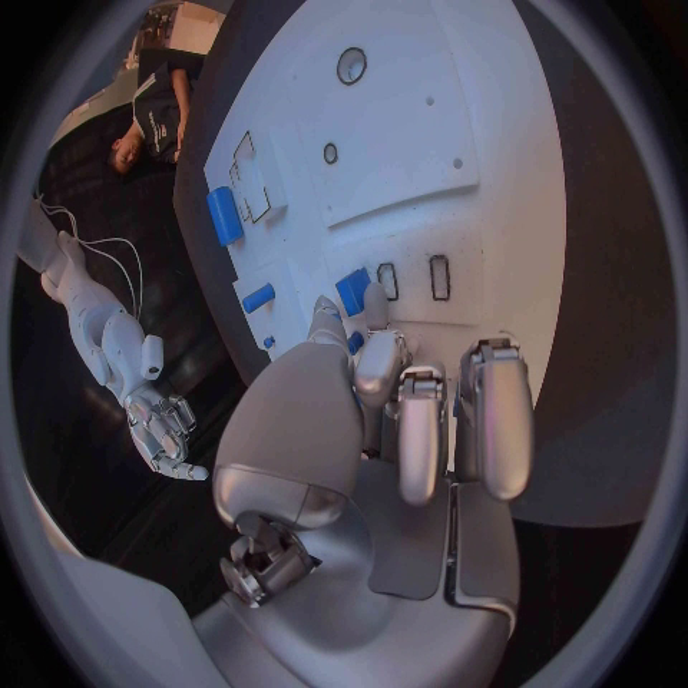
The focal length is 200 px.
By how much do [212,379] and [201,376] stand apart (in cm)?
7.6

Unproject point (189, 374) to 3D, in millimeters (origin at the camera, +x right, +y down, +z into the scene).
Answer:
(-890, 133, 881)

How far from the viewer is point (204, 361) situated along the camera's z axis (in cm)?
94.4

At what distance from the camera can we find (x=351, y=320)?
17.8cm

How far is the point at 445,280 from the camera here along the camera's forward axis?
0.357 feet

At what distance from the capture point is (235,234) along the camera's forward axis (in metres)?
0.20

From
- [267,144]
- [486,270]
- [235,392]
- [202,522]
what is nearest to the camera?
[486,270]

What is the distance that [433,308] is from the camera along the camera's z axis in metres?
0.12

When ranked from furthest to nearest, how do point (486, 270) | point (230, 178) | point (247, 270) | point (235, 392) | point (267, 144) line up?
point (235, 392) → point (247, 270) → point (230, 178) → point (267, 144) → point (486, 270)

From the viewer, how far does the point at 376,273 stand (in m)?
0.14

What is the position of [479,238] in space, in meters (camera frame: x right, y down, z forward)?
(0.076, -0.049, 0.091)

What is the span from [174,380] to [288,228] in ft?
3.69

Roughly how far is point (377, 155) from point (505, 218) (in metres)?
0.08

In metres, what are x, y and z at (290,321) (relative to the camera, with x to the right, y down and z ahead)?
(-0.067, -0.022, 0.220)

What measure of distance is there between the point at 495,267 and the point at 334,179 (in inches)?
4.52

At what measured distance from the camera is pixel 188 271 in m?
0.74

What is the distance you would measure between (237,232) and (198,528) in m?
0.83

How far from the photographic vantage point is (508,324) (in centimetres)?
10.0

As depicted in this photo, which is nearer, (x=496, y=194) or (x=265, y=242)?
(x=496, y=194)

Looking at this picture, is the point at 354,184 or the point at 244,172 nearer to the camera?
the point at 354,184

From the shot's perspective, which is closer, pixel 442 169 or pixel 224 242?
pixel 442 169

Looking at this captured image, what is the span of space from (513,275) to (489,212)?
33 mm

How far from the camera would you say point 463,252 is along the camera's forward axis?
97 millimetres
